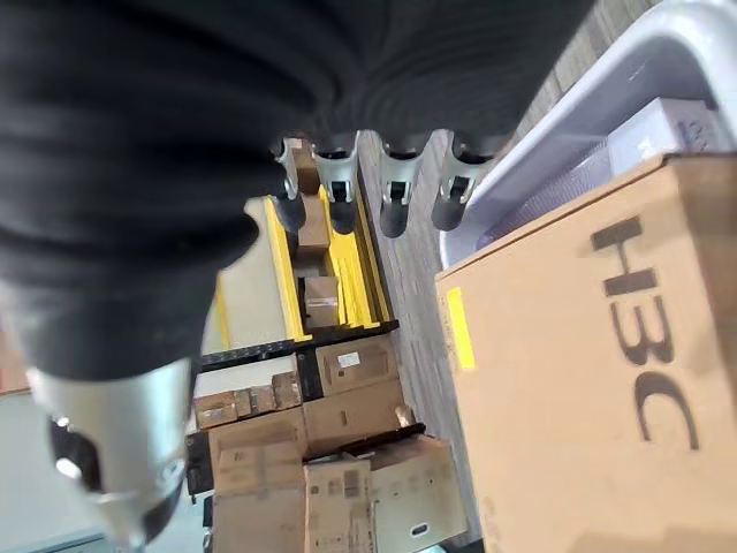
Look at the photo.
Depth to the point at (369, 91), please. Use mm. Roughly 72 millimeters from the viewpoint.
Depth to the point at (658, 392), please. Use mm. Roughly 191 millimeters from the viewpoint.
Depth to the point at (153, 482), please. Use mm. Roughly 82 millimeters from the viewpoint.
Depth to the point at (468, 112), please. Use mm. Roughly 83 millimeters from the viewpoint.
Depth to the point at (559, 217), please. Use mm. Roughly 229 millimeters from the viewpoint.
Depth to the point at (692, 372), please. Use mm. Roughly 175 millimeters from the viewpoint.
